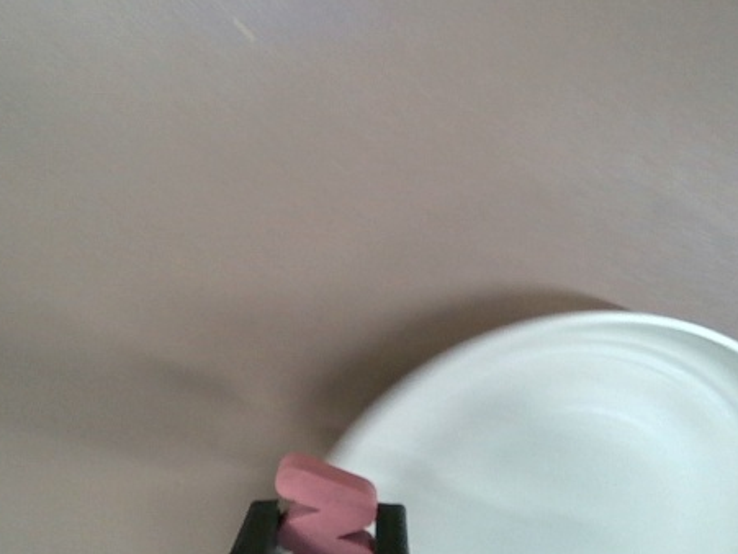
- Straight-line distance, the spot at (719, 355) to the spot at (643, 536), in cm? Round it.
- 8 cm.
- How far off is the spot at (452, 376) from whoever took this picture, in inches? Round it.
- 8 in.
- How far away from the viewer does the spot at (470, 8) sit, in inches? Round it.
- 8 in.
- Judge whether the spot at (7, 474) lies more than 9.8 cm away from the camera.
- Yep.
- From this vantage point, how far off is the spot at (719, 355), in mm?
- 206 mm.
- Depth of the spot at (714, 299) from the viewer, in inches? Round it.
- 9 in.
